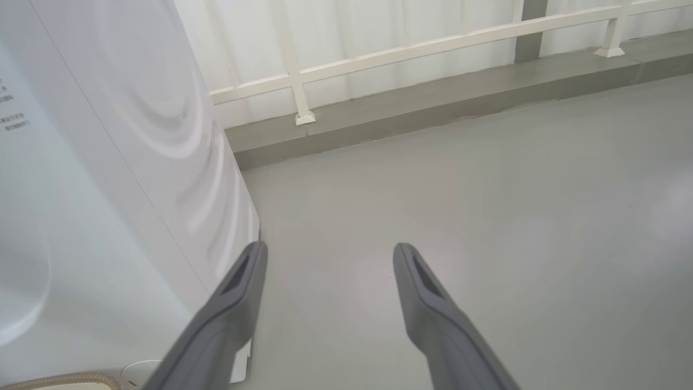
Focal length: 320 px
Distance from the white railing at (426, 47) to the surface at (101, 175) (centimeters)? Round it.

~113 cm

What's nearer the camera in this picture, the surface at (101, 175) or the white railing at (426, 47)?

the surface at (101, 175)

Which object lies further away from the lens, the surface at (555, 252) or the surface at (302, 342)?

the surface at (555, 252)

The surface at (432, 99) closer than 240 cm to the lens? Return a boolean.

true

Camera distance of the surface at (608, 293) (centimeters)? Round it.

~55 cm

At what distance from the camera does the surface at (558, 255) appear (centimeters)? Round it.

~63 cm

